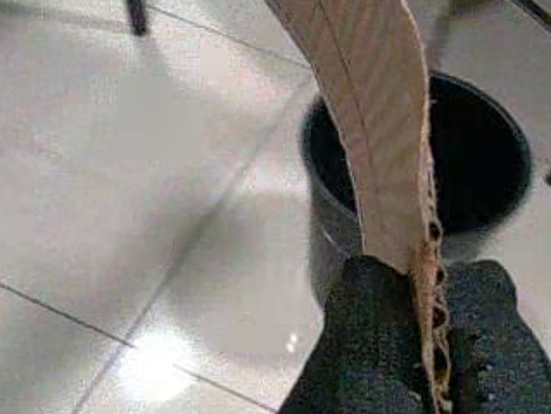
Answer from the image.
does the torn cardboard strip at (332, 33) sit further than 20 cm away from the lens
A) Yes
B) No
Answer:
B
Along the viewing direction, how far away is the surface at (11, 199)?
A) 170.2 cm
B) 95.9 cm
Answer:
B
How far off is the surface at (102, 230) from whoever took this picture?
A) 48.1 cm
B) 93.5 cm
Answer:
B
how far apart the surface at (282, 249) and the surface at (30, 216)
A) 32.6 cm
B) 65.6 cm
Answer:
A
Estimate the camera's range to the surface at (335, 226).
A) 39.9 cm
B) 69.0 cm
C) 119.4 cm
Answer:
B
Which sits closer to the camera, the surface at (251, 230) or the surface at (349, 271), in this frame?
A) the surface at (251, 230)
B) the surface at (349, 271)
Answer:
B
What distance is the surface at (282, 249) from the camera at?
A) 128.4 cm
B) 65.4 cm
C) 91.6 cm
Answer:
C
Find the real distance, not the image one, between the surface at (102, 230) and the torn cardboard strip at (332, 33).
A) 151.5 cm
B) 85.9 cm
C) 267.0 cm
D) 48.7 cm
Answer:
B
